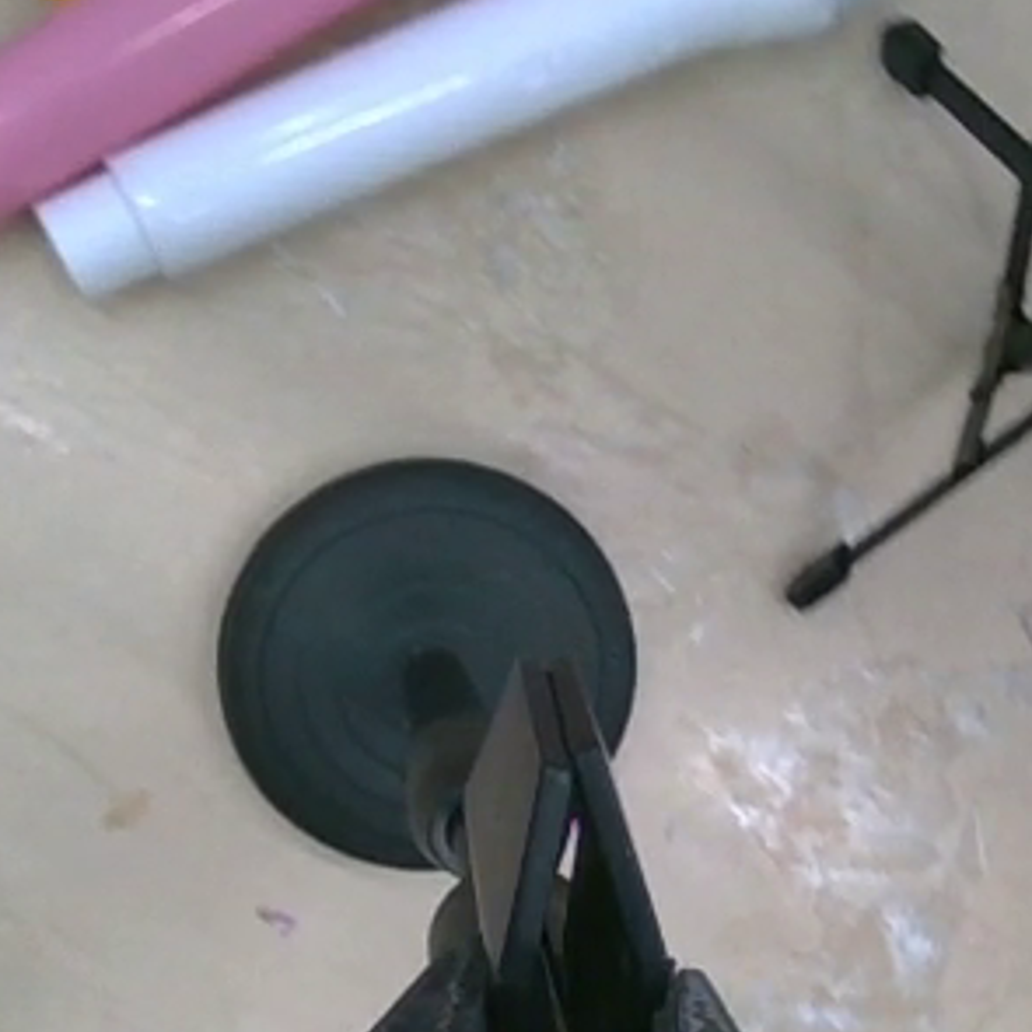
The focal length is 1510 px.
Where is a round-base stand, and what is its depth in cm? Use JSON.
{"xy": [334, 606], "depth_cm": 38.8}
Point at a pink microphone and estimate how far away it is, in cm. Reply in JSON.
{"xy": [131, 68], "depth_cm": 34.8}
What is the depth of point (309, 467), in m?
0.40
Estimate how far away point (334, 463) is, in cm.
40.1
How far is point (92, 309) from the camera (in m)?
0.38
